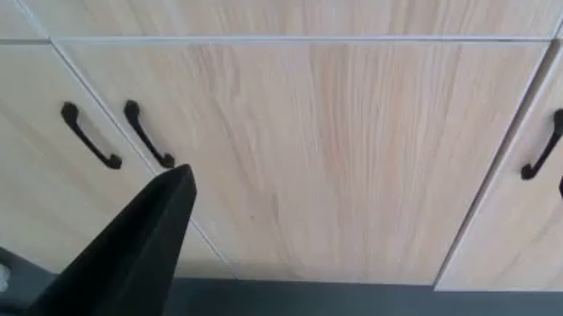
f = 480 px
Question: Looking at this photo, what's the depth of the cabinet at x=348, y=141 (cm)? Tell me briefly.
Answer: 56.8 cm or so.

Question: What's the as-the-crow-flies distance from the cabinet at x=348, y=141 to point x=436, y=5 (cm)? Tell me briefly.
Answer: Estimated: 21.7 cm.

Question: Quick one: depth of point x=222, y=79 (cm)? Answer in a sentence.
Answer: It's roughly 49.1 cm from the lens.

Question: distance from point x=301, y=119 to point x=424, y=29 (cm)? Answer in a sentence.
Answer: It comes to 17.9 cm.

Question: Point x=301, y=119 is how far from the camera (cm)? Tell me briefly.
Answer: Somewhere near 53.8 cm.

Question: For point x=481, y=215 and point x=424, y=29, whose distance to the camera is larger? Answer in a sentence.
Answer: Point x=481, y=215 sits farther back.

